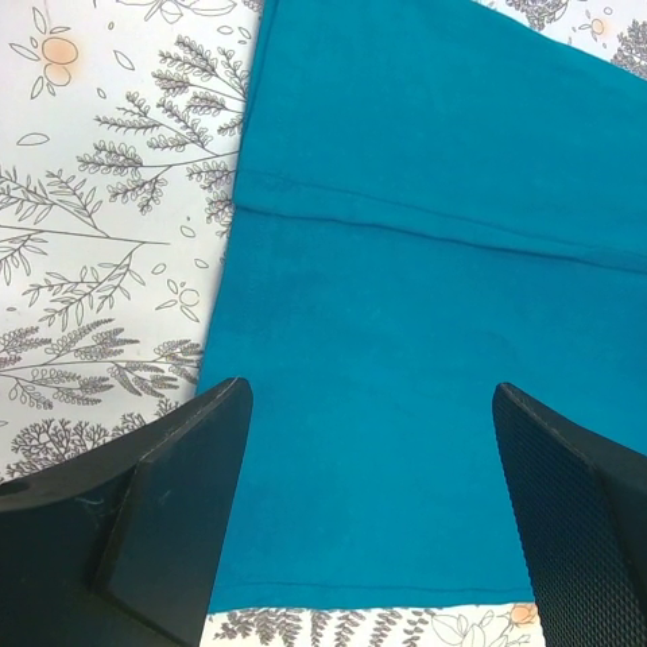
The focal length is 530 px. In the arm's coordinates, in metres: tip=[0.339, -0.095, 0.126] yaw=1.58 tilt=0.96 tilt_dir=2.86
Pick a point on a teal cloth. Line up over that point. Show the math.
Teal cloth: at (480, 208)
Going straight down, the gripper lands at: (282, 370)
Offset right in the image ~ 0.106 m
Offset up in the image ~ 0.086 m
Image right, in the arm's axes = (cos(yaw), sin(yaw)) = (cos(1.58), sin(1.58)) = (-0.009, 1.000)
Image up, in the arm's axes = (-sin(yaw), cos(yaw)) = (-1.000, -0.009)
Move = offset right * image right + offset up * image up = 0.106 * (-0.009, 1.000) + 0.086 * (-1.000, -0.009) = (-0.087, 0.105) m
New position = tip + move = (0.339, -0.095) + (-0.087, 0.105) = (0.252, 0.010) m
Length of the move = sqrt((-0.087)**2 + 0.105**2) = 0.136 m
Lined up to begin with (within 0.02 m)? 0.136 >= 0.02, so no
